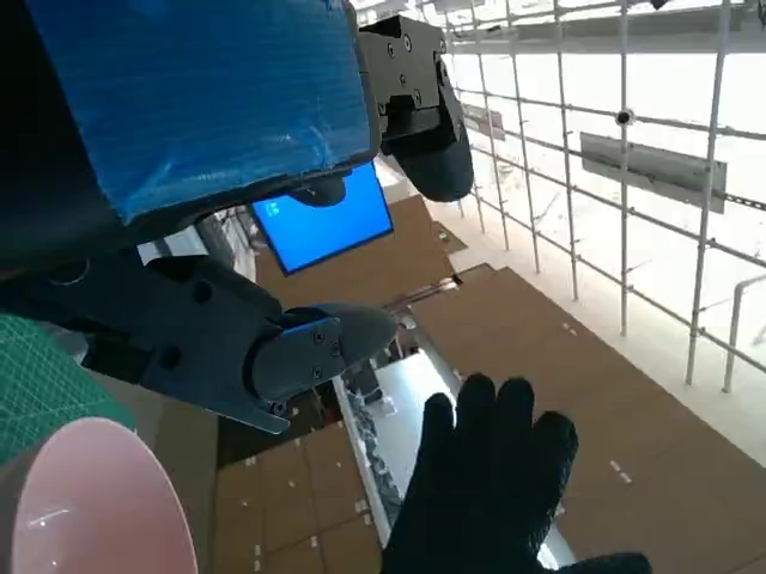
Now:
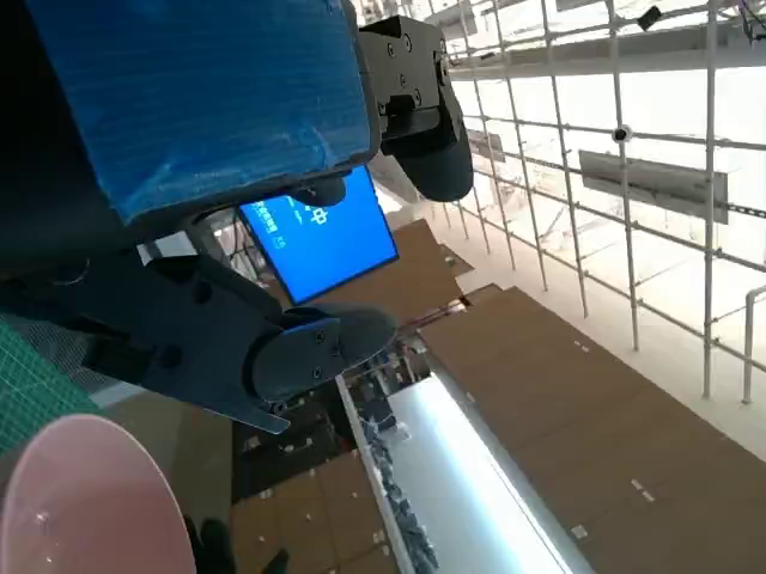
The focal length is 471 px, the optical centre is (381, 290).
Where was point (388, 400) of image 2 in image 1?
[375, 373]
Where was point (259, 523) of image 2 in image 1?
[242, 488]
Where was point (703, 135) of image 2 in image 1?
[706, 122]
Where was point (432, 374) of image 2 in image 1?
[420, 351]
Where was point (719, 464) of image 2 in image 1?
[696, 449]
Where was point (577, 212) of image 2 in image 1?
[574, 195]
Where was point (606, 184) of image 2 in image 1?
[605, 168]
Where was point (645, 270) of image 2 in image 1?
[638, 257]
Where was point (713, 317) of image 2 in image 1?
[702, 306]
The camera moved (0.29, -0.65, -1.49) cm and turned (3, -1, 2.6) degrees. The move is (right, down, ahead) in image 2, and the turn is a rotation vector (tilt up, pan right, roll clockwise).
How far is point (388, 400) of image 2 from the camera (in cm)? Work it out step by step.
Same point in image 1: (375, 373)
Lens distortion: small
Without the rotation = (375, 373) rotated by (-3, 1, -2.6) degrees = (388, 399)
Disparity in y = 399 - 400 = -1 px, too small to triangulate
Depth by eye ≈ 322.1 cm
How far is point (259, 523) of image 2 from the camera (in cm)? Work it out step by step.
Same point in image 1: (242, 488)
Lens distortion: small
Without the rotation = (242, 488) rotated by (-3, 1, -2.6) degrees = (257, 523)
Disparity in x = 257 - 259 = -2 px, too small to triangulate
Depth by eye ≈ 238.4 cm
